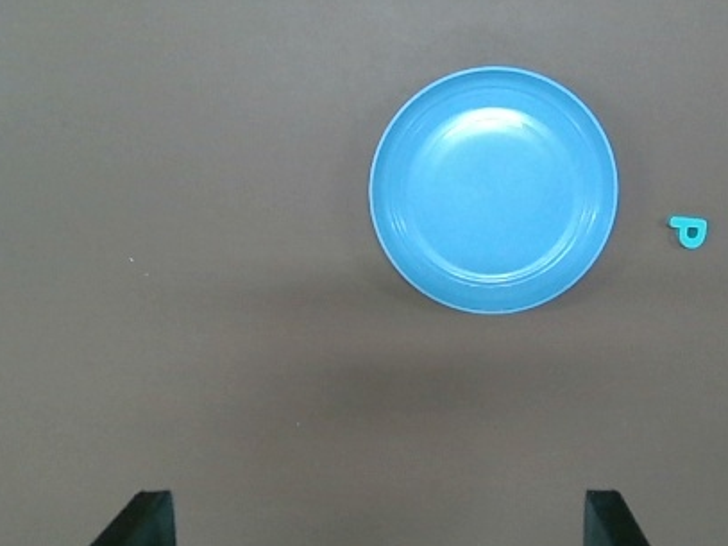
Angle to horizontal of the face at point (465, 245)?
5°
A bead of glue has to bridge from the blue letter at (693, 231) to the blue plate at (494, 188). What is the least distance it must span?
0.052 meters
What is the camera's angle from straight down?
14°
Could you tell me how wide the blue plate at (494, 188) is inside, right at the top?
0.184 meters
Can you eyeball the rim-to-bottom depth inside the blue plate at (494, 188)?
0.020 meters
